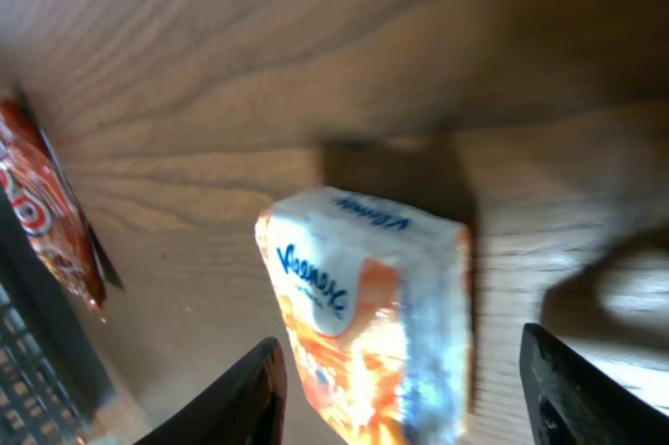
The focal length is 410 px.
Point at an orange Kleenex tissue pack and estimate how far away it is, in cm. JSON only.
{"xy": [367, 259], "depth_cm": 8.8}
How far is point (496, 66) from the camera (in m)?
0.082
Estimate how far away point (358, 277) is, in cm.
9.0
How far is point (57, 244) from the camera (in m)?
0.302
